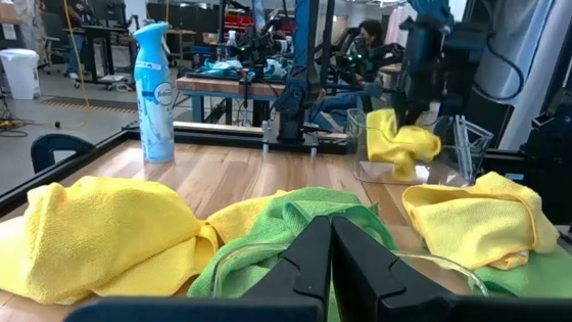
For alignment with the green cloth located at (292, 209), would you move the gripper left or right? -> left
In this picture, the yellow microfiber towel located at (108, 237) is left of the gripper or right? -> left
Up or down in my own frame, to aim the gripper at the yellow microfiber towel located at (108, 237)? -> down
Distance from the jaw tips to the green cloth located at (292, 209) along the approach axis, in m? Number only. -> 0.224
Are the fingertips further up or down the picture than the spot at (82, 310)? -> up
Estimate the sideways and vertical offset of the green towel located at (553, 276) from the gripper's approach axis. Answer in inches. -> 10.4 right; 6.7 down
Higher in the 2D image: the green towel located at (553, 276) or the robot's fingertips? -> the robot's fingertips
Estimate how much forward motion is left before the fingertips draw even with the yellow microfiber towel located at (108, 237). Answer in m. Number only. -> 0.167
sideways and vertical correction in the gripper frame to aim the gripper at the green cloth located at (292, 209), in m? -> 0.022 left; 0.099 down
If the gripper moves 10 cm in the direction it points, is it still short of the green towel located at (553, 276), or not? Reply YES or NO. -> YES
